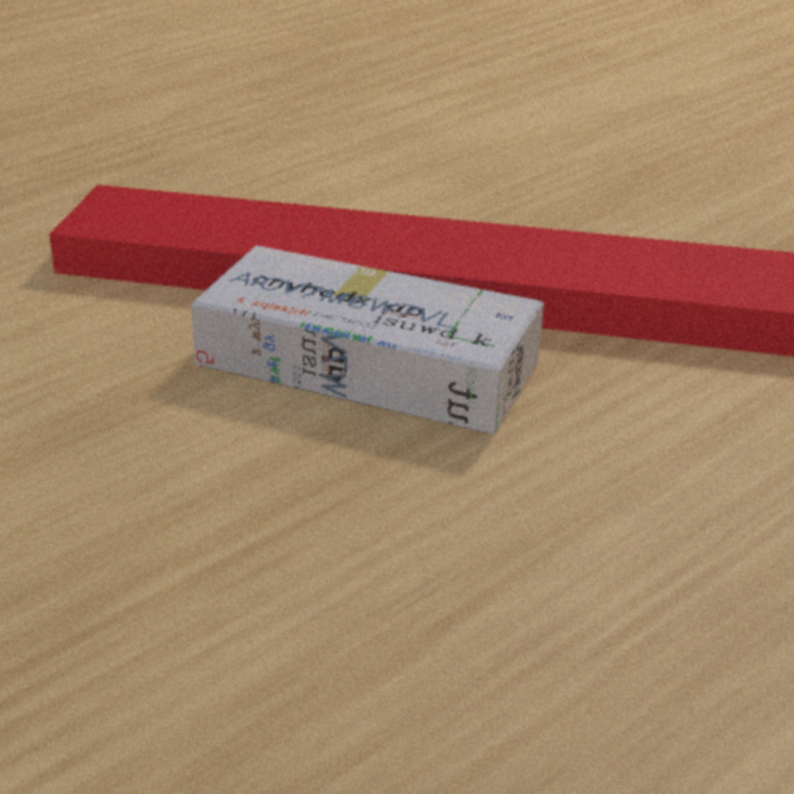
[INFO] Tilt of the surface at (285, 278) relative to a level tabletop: 0 degrees
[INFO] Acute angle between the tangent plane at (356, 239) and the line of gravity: 90 degrees
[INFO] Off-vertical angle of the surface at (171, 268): 0 degrees
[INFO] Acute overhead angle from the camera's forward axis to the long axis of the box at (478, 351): 69 degrees
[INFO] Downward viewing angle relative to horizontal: 32 degrees
